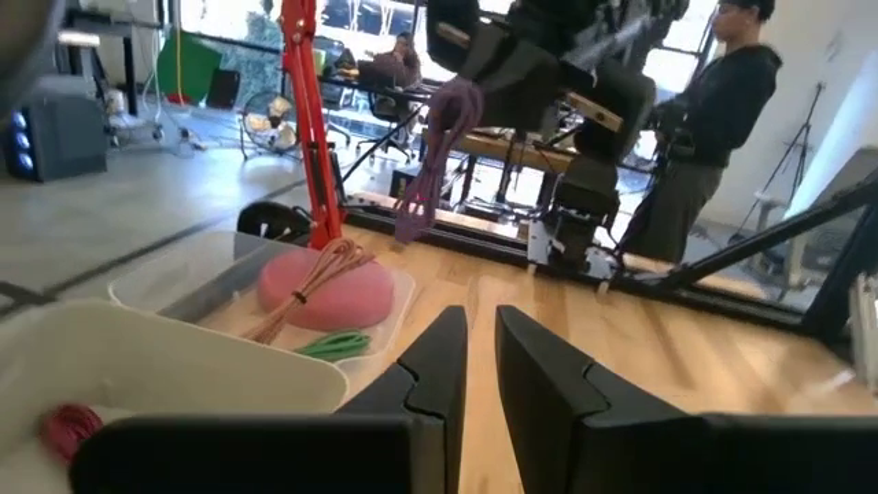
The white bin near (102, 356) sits 29.6 centimeters from the gripper's fingertips.
